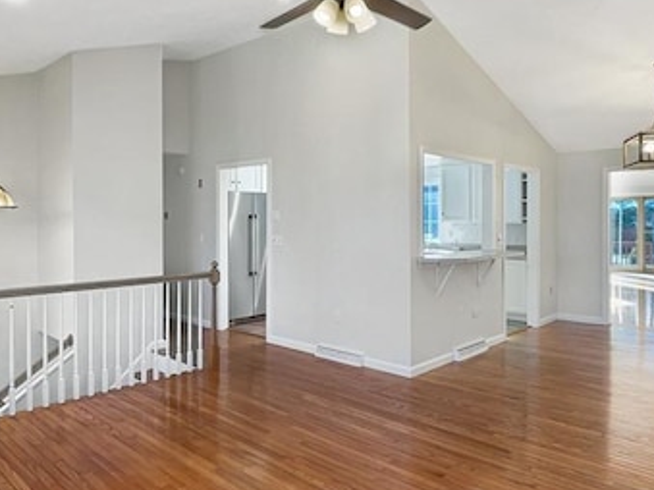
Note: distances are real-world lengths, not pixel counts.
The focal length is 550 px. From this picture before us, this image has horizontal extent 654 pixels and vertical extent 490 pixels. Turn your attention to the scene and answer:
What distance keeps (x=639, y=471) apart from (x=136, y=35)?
527 centimetres

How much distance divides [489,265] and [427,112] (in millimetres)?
1943

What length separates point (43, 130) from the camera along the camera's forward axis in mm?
6451

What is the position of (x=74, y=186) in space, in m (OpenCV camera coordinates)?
(-2.53, -0.58, 5.61)

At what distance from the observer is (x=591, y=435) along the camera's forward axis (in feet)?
11.5

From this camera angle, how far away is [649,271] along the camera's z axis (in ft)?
47.0

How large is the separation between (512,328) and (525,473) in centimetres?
431

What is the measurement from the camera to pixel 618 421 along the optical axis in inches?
148

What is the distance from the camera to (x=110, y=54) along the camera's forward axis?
18.8 feet

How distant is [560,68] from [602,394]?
332 cm

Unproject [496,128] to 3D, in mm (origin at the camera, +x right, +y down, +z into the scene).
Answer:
(1962, -1327, 6311)

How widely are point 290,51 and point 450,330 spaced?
3399 mm

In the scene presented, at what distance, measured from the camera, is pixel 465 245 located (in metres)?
7.30

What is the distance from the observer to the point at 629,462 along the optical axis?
10.1ft

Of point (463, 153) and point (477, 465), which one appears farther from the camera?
point (463, 153)

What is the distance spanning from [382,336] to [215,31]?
3.47 meters

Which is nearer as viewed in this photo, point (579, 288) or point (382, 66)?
point (382, 66)

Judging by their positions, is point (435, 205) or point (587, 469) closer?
point (587, 469)

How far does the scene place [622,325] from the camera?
24.1 feet

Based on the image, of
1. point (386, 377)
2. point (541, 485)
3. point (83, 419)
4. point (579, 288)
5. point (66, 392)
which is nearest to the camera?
point (541, 485)

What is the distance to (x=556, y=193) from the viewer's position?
7.84m

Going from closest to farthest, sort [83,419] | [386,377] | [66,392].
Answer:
[83,419] < [386,377] < [66,392]

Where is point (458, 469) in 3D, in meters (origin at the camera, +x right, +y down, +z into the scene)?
(0.75, 1.28, 3.03)
